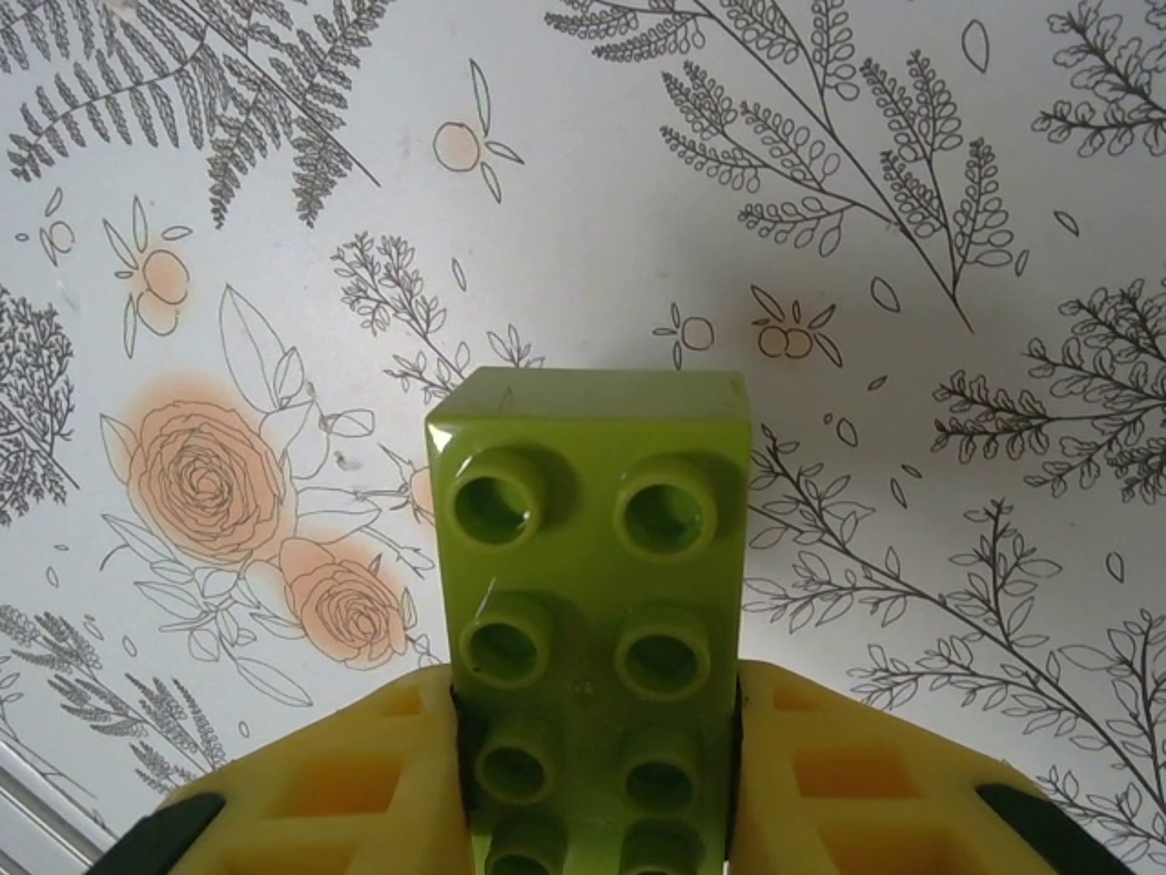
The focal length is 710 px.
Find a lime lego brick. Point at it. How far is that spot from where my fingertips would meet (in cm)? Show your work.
Where the fingertips would meet: at (597, 708), depth ≈ 9.3 cm
Lime lego brick: at (589, 487), depth ≈ 7.5 cm
Forward = object depth − fingertip depth = 7.5 − 9.3 = -1.8 cm
Right of the fingertips ≈ -0.1 cm
Down from the fingertips ≈ -3.0 cm
Distance = √(forward² + right² + down²) = √((-1.8)² + (-0.1)² + (-3.0)²) = 3.5 cm
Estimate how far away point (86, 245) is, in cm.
14.2
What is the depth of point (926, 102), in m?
0.106
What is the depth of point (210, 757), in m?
0.178
